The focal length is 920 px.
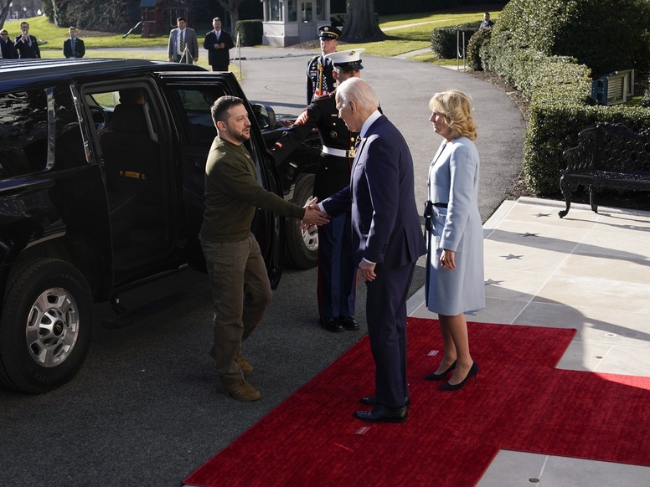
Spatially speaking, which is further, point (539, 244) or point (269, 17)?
point (269, 17)

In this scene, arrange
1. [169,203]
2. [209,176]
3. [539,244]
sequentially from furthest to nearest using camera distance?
[539,244] > [169,203] > [209,176]

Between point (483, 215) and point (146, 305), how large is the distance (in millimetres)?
5154

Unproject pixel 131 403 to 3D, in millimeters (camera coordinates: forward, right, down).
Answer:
(5868, -1235, 1022)

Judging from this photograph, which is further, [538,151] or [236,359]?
[538,151]

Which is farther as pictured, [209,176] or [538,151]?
[538,151]

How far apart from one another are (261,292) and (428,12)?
187 feet

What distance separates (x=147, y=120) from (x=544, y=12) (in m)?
14.5

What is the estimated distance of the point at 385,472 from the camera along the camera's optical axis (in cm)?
487

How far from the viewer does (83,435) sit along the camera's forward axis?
5.40 meters

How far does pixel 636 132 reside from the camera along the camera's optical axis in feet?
34.1

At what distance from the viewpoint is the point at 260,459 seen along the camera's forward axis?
504 centimetres

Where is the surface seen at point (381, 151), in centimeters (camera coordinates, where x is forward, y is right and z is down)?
(517, 32, -52)

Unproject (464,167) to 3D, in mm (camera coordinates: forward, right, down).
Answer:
(5564, 840, -457)

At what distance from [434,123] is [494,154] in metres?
8.74

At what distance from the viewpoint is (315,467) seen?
16.2ft

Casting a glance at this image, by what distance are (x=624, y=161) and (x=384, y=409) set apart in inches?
240

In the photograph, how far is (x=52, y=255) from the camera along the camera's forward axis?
5.97 metres

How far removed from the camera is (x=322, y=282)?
7.17 m

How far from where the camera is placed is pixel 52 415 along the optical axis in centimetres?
567

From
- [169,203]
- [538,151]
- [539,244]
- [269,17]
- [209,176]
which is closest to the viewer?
[209,176]

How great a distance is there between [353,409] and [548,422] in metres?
1.17

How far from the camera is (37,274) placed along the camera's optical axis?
223 inches
